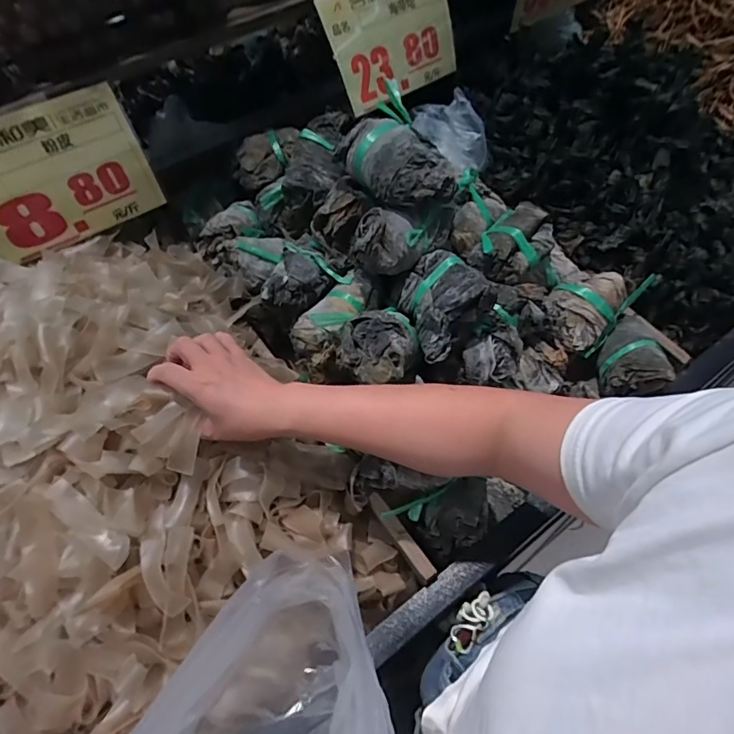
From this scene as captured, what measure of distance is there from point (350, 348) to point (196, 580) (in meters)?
0.265

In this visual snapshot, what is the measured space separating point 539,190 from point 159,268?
515 millimetres

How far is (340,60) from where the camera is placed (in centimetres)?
62.0

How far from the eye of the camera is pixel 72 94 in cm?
51.2

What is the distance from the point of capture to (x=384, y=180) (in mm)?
491

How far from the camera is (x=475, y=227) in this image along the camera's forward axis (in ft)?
1.963

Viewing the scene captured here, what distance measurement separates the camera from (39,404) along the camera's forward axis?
43.6cm

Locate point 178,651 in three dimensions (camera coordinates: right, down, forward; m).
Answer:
(-0.166, 0.249, 0.421)

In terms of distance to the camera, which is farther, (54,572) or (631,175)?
(631,175)

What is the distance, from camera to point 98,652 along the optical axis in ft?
1.352

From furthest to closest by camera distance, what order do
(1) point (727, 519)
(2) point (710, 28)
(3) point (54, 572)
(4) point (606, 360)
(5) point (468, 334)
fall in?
(2) point (710, 28) → (4) point (606, 360) → (5) point (468, 334) → (3) point (54, 572) → (1) point (727, 519)

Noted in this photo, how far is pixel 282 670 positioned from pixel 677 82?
2.604ft

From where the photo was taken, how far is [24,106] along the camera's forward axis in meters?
0.495

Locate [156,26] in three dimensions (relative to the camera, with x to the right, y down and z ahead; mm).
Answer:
(-238, -385, 542)

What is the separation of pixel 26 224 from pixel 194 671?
0.521 m

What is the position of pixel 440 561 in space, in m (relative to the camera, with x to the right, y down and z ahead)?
(0.078, 0.206, 0.506)

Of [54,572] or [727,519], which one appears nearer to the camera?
[727,519]

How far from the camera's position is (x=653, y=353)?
0.535 meters

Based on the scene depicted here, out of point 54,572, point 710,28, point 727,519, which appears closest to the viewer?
point 727,519

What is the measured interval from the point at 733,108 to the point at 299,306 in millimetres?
735

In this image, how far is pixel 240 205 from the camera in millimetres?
660

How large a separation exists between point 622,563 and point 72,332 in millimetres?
488

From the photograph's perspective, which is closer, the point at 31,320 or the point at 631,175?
the point at 31,320
